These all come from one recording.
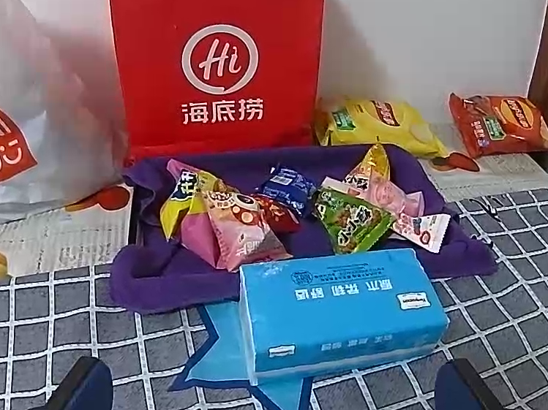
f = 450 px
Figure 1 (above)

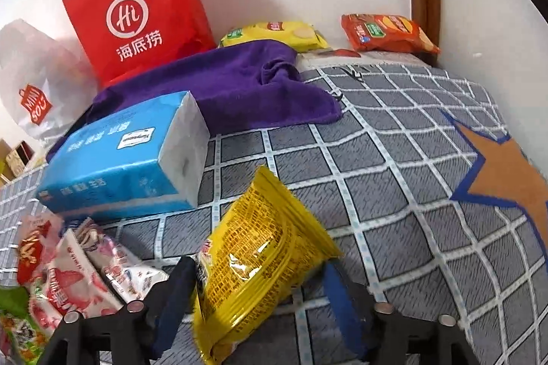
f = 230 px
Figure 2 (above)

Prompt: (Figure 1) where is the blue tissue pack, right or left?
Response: right

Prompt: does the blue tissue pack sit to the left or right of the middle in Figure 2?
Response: left

